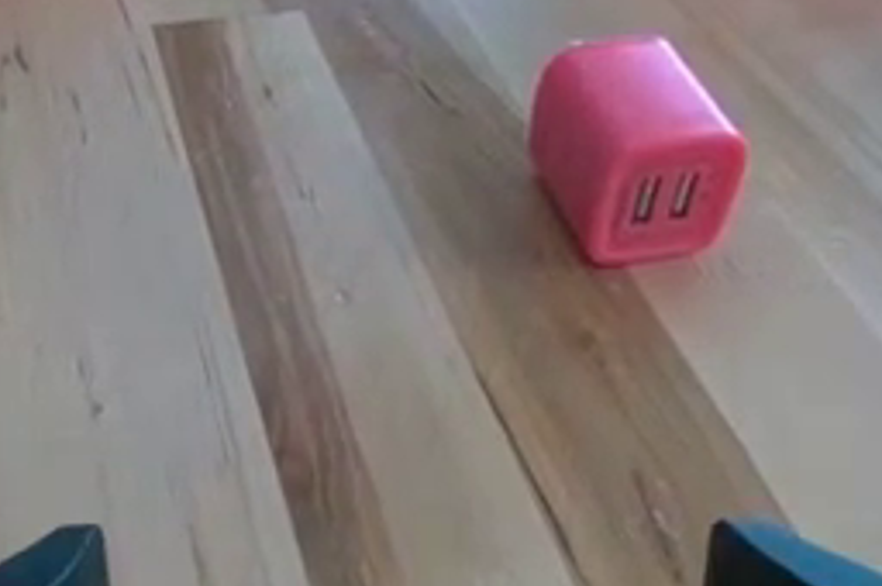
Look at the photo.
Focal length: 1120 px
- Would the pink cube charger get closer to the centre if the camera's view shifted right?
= yes
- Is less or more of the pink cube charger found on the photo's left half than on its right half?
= less
